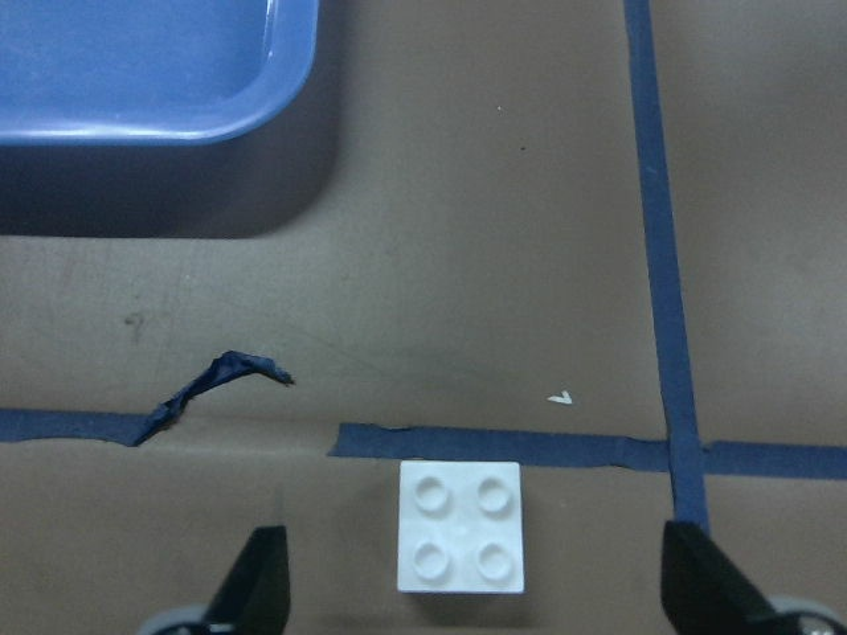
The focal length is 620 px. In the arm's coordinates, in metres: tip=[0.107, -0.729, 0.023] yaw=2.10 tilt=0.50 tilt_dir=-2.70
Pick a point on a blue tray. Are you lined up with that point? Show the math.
Blue tray: at (95, 72)
Spot straight below the gripper: (471, 539)
Offset right in the picture ≈ -0.131 m
Offset up in the picture ≈ 0.166 m
Picture right, in the arm's axes = (cos(yaw), sin(yaw)) = (cos(2.10), sin(2.10)) = (-0.505, 0.863)
Picture up, in the arm's axes = (-sin(yaw), cos(yaw)) = (-0.863, -0.505)
Move = offset right × picture right + offset up × picture up = -0.131 × (-0.505, 0.863) + 0.166 × (-0.863, -0.505) = (-0.077, -0.197) m
Target = tip + move = (0.107, -0.729) + (-0.077, -0.197) = (0.030, -0.926) m
Length of the move = √((-0.077)² + (-0.197)²) = 0.212 m
Lined up (within 0.02 m)? 0.212 ≥ 0.02, so no
